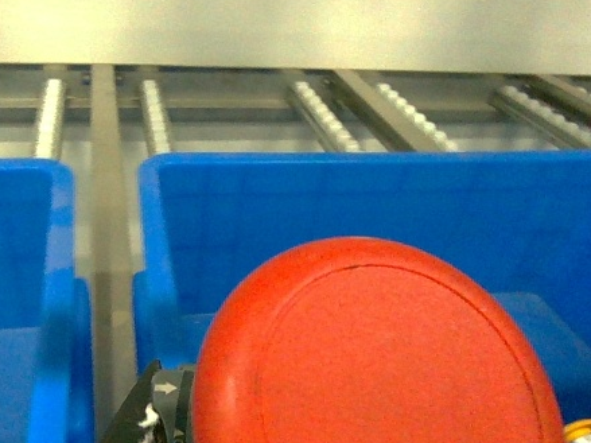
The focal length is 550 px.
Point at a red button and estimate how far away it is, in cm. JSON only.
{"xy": [378, 424], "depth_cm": 5.6}
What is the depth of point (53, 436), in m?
0.218
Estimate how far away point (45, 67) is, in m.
0.946
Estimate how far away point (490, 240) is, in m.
0.502
